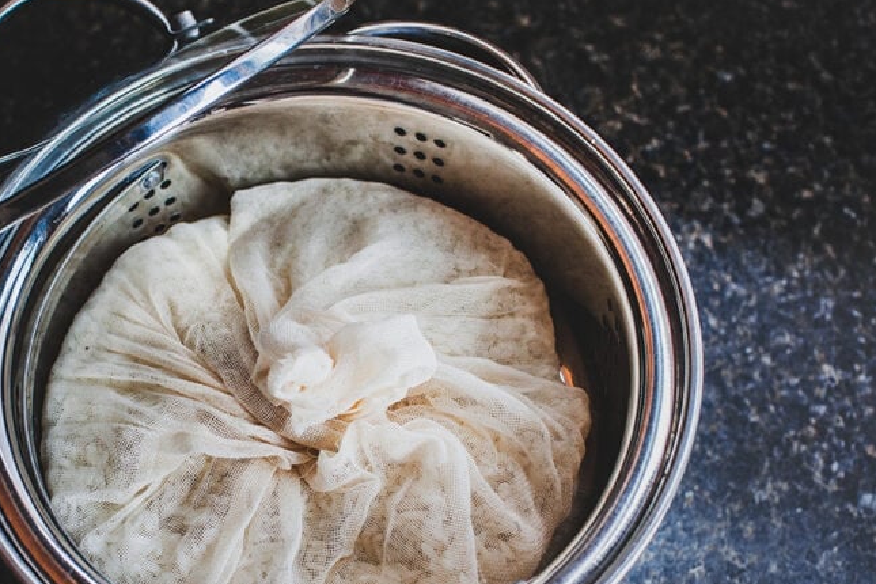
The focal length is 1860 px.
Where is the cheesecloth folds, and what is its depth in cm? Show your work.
Pixel: (314, 421)
Endpoints: (44, 446), (586, 395)
Apparent size = √((586 − 44)² + (446 − 395)²) = 544 px
Physical size ≈ 18.3 cm
Distance = focal length × physical size / apparent size = 1860 × 18.3 / 544 = 62.6 cm
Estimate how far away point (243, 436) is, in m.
0.627
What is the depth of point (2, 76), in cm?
72.1
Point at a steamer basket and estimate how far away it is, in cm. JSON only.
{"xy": [375, 141], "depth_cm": 64.8}
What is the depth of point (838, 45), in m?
0.732
